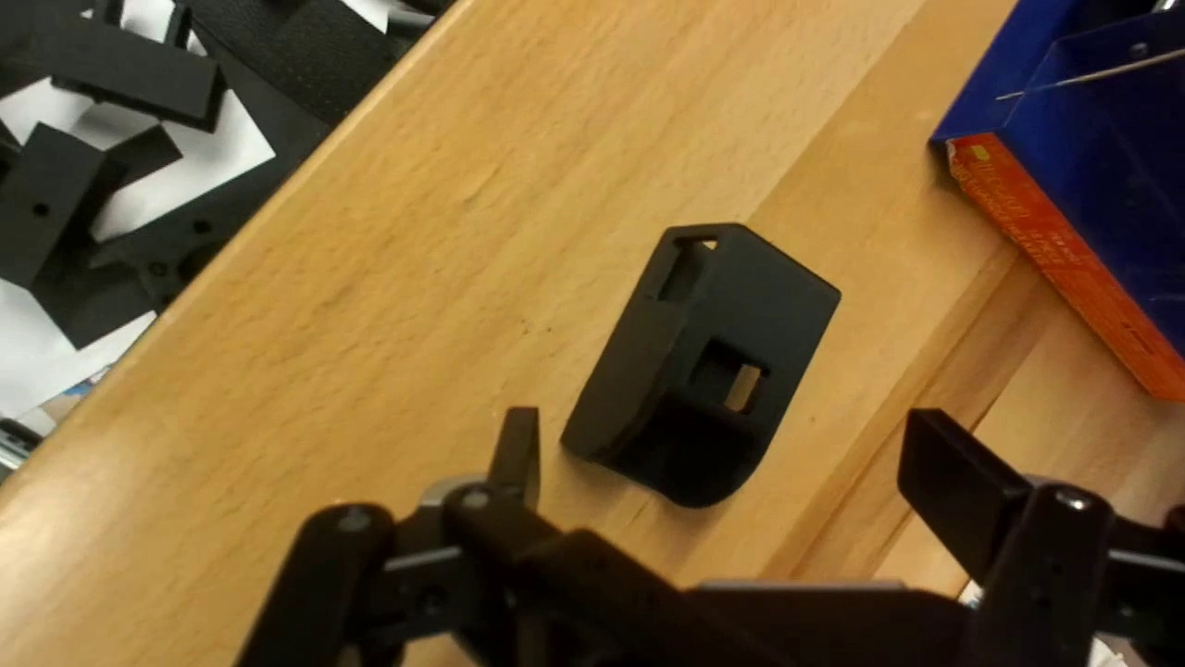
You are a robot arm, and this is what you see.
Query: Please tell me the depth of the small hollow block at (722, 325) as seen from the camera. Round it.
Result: 0.19 m
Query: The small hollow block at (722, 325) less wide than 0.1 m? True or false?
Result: true
